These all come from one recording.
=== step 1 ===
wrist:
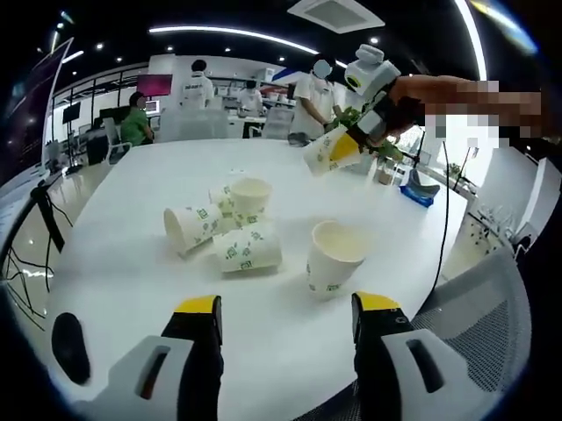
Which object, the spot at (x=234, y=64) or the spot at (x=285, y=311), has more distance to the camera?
the spot at (x=234, y=64)
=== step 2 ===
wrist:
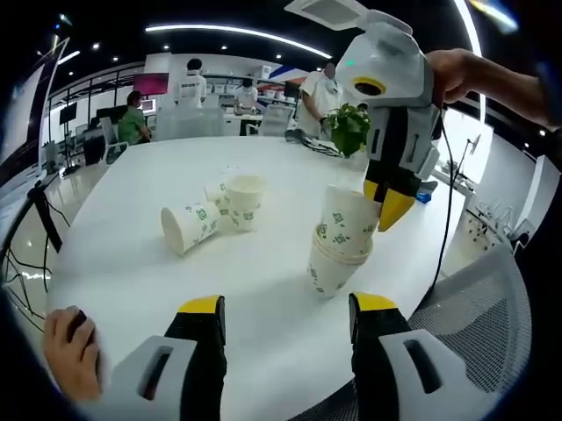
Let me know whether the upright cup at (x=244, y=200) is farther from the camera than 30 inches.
no
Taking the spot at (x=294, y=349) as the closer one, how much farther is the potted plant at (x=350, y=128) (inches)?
22.0 inches
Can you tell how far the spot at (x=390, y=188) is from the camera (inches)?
6.3 inches
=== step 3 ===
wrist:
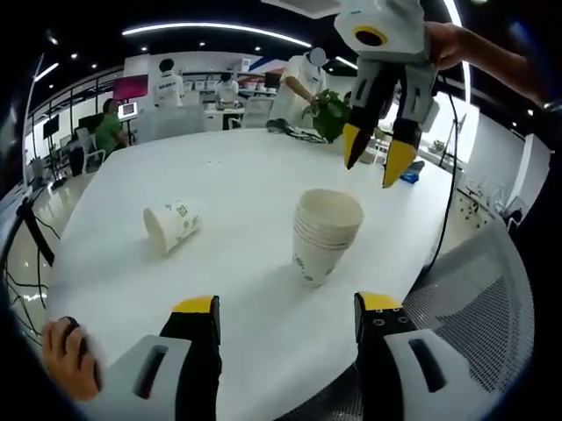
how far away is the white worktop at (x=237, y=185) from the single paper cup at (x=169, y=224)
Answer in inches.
9.7 inches
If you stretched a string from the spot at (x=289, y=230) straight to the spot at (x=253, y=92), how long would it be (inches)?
196.4 inches
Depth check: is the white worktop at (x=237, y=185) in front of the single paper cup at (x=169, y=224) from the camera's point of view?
no
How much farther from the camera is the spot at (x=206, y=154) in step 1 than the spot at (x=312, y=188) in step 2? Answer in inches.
7.3 inches
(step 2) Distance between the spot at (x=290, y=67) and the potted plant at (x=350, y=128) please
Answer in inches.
203.1 inches
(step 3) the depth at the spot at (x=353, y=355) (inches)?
6.0 inches
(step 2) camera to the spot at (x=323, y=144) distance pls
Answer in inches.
49.3 inches
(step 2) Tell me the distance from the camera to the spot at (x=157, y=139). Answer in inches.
32.2 inches
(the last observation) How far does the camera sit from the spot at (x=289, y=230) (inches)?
13.0 inches
